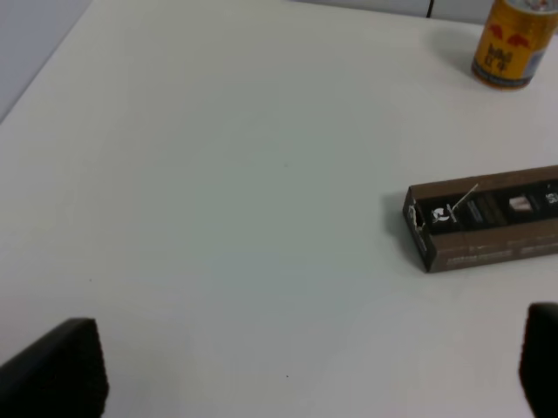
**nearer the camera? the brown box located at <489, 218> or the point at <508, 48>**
brown box located at <489, 218>

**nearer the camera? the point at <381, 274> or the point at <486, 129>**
point at <381, 274>

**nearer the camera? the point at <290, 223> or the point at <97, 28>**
point at <290, 223>

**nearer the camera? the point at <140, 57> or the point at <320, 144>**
point at <320, 144>

